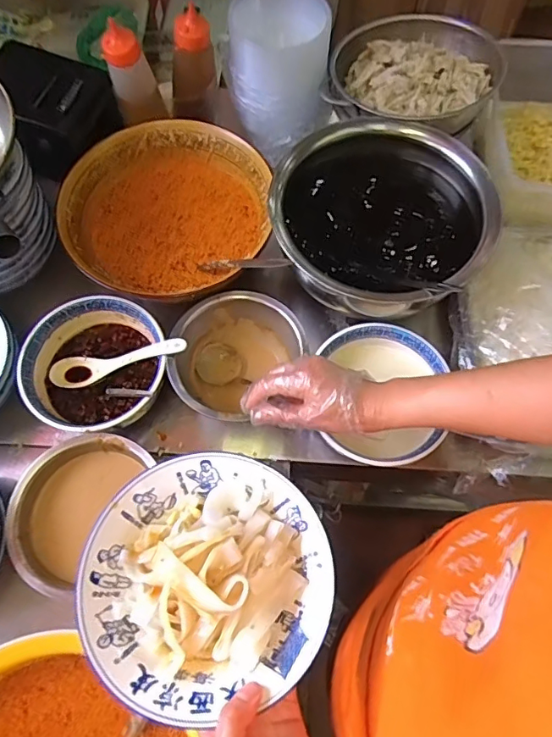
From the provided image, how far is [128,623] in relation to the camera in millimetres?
403

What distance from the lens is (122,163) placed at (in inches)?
28.66

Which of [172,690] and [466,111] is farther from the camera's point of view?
[466,111]

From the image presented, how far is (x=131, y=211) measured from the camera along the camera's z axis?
28.95 inches

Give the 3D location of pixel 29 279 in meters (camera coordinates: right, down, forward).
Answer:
(-0.348, -0.125, 0.709)

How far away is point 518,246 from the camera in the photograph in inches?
28.79

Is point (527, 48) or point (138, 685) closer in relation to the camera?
point (138, 685)

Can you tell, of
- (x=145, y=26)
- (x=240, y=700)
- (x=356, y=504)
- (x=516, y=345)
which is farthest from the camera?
(x=356, y=504)

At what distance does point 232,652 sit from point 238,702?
36mm

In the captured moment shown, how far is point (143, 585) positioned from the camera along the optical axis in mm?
410

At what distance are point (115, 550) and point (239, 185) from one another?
0.541 meters

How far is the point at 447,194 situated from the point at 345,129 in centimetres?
17.0

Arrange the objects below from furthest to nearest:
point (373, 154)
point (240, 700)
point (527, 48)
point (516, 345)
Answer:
point (527, 48)
point (373, 154)
point (516, 345)
point (240, 700)

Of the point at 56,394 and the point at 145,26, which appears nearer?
the point at 56,394

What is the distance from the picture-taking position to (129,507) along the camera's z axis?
43.1 cm

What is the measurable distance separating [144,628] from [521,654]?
0.289 metres

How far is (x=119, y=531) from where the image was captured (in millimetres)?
425

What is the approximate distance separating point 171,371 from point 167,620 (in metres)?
0.310

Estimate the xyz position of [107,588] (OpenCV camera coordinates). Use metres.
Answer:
(-0.136, 0.177, 0.406)

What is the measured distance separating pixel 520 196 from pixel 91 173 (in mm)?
615

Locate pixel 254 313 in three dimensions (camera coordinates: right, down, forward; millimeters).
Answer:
(-30, -77, 695)

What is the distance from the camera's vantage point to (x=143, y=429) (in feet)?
2.232

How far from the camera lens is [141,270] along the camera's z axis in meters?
0.696
